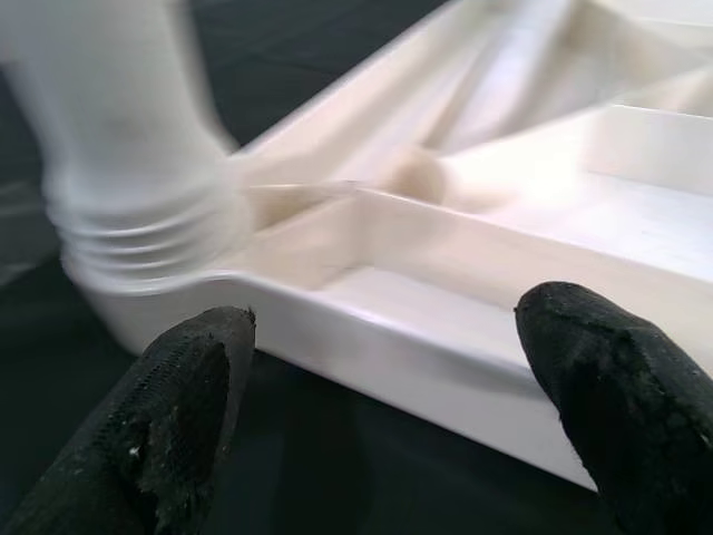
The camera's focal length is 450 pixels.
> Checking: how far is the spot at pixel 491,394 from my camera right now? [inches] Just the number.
4.2
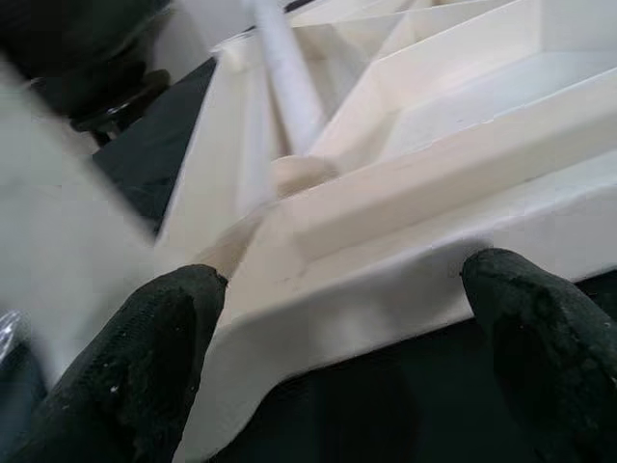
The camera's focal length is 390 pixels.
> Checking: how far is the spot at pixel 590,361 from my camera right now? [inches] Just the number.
2.4
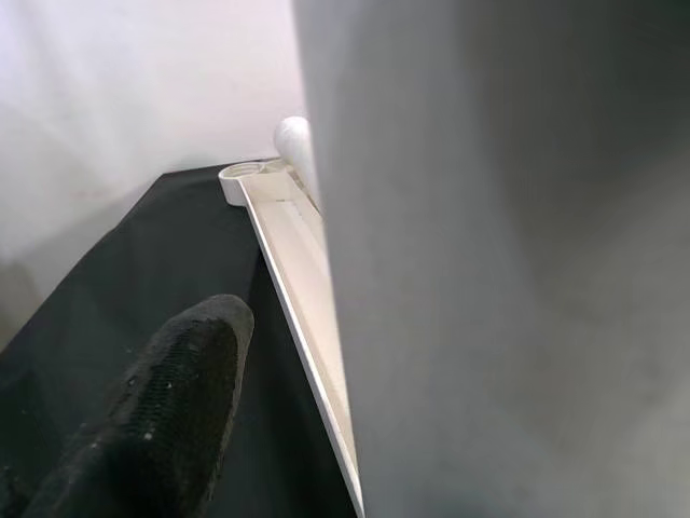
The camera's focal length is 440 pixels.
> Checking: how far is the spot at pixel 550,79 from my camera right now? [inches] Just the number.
4.4
